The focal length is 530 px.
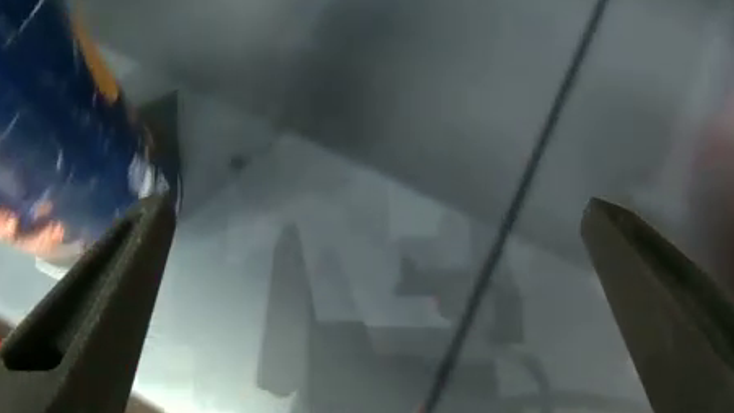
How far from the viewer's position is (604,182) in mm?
241

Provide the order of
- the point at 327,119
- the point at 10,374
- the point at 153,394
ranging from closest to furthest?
the point at 10,374, the point at 153,394, the point at 327,119

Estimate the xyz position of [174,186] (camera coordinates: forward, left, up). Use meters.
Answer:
(0.228, 0.081, 0.009)

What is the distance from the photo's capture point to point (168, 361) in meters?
0.199

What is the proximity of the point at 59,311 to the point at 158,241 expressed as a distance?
0.096 feet

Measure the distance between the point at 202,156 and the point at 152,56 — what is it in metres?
0.062

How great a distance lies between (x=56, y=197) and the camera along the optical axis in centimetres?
14.9

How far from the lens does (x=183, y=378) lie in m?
0.197

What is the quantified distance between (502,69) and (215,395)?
0.632 feet

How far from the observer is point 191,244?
0.218 meters

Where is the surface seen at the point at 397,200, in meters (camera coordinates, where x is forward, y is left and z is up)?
(0.231, -0.014, 0.002)

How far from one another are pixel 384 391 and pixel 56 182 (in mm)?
130

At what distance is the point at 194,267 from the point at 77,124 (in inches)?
3.44

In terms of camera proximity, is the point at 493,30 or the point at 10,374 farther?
the point at 493,30

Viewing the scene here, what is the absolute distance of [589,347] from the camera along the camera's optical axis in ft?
0.691

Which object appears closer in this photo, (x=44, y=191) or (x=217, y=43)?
(x=44, y=191)

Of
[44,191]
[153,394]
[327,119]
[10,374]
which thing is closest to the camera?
[10,374]

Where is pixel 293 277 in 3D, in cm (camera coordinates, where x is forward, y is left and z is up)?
(21.4, 2.9, -2.8)

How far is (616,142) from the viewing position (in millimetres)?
250

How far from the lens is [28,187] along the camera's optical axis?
13.9 cm

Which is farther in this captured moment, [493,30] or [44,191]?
[493,30]

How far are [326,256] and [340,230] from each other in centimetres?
1.3

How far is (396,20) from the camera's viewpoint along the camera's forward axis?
270 millimetres
